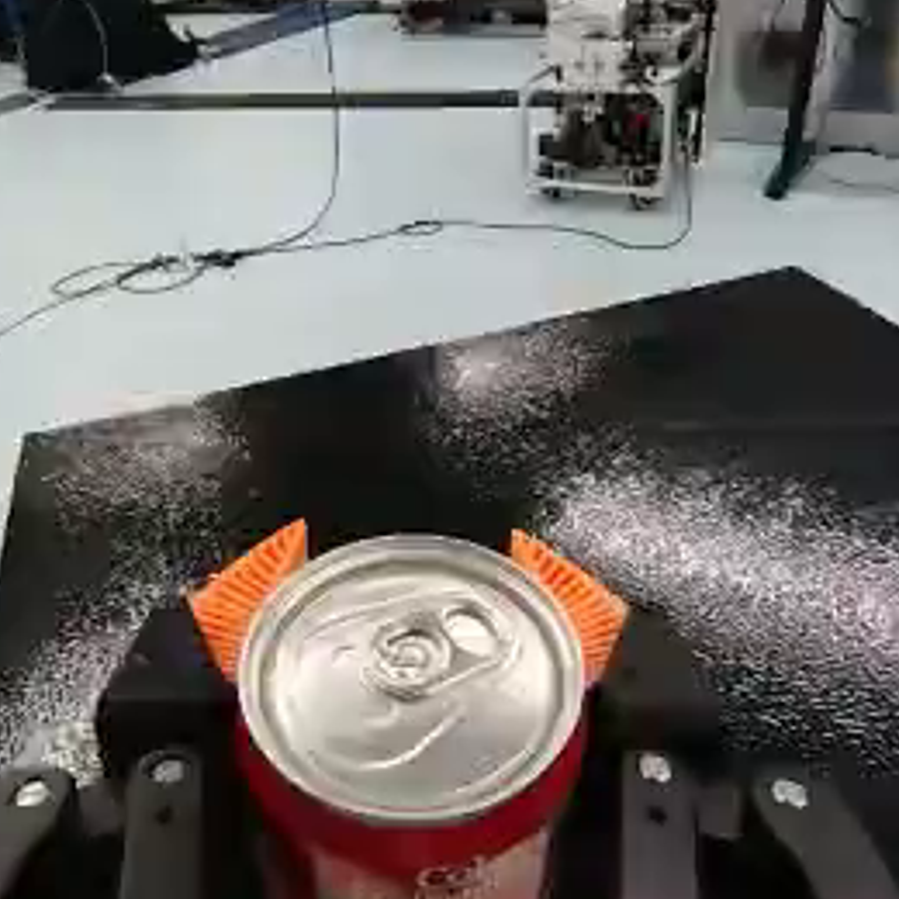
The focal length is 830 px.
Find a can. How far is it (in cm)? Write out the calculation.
Position in the image: (413, 682)
Opposite edges: (261, 812), (558, 812)
Span in pixels = 558 - 261 = 297 px
Actual span: about 4.7 cm
Depth = focal length * actual span / span in pixels = 830 * 4.7 / 297 = 13.1 cm
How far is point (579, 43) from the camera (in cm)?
271.8
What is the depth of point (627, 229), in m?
2.691
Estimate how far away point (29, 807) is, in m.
0.119
